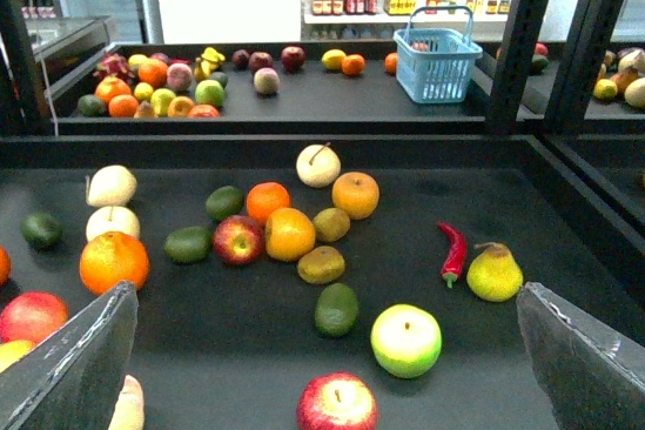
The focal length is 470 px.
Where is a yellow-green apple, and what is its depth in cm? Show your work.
Position in the image: (405, 341)
Opposite edges: (372, 324), (438, 357)
Apparent size = sqrt((438 - 372)**2 + (357 - 324)**2) = 74 px
Physical size ~ 8.4 cm
Depth = focal length * physical size / apparent size = 470 * 8.4 / 74 = 53.4 cm
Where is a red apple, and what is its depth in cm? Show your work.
Position in the image: (338, 416)
Opposite edges: (296, 417), (377, 417)
Apparent size = 377 - 296 = 81 px
Physical size ~ 8.1 cm
Depth = focal length * physical size / apparent size = 470 * 8.1 / 81 = 47.0 cm
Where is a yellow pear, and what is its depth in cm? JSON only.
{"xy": [494, 273], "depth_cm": 65.3}
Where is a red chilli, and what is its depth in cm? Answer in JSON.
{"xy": [452, 250], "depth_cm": 74.8}
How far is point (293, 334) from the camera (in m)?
0.625
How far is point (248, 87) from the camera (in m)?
1.509
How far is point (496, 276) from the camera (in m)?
0.651
